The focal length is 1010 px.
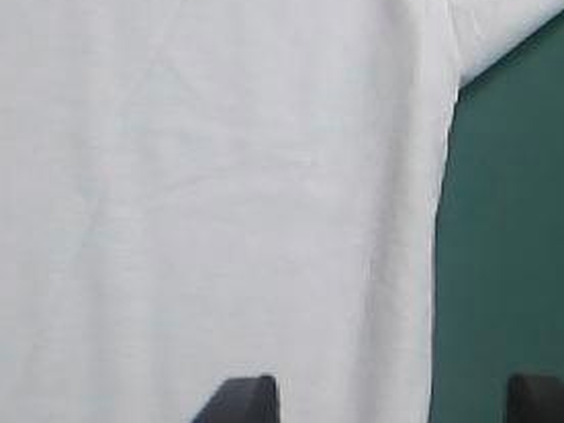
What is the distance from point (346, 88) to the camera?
46.1 cm

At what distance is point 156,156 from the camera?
0.446 m

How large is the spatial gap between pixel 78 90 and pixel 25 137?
0.032 m

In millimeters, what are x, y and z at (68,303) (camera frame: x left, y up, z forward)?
(84, -36, 414)

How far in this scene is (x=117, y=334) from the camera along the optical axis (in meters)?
0.406

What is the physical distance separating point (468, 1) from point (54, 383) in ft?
0.842

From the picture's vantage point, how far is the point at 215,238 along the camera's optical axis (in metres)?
0.425

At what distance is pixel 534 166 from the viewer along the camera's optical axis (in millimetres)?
433

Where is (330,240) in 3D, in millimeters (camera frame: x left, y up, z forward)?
(-20, -12, 423)

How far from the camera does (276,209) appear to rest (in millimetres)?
431

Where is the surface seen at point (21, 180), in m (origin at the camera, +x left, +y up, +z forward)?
(0.111, 0.013, 0.445)

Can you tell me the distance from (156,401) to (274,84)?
0.155 meters

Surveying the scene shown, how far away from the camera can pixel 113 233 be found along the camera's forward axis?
0.428 meters

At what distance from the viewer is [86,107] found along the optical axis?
0.462m

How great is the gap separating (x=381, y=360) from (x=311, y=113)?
121mm

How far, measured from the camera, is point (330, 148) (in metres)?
0.445

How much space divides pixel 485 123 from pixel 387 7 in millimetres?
80

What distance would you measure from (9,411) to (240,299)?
95 mm
